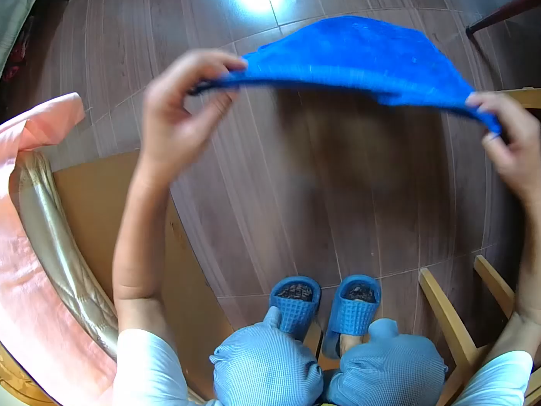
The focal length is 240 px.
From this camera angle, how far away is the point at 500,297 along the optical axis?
0.29 metres

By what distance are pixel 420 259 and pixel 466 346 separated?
0.26 metres

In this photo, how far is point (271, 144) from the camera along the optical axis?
467mm

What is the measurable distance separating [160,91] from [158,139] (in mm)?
39

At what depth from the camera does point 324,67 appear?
0.654 feet

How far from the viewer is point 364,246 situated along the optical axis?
488 millimetres

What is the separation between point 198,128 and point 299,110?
1.032 ft

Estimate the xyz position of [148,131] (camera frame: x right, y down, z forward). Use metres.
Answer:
(-0.101, -0.057, 0.168)

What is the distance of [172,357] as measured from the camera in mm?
211

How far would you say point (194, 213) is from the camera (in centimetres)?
54.9

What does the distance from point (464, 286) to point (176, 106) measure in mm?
729

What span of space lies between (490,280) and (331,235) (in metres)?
0.42

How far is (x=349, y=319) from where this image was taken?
47.7 cm

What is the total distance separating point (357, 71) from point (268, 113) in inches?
10.65

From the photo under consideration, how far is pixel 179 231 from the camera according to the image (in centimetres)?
53.9

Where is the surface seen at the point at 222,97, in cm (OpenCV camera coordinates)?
(-4.1, -8.8, 18.2)

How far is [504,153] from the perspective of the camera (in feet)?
0.47

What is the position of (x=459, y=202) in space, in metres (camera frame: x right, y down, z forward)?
(0.421, 0.000, 0.405)
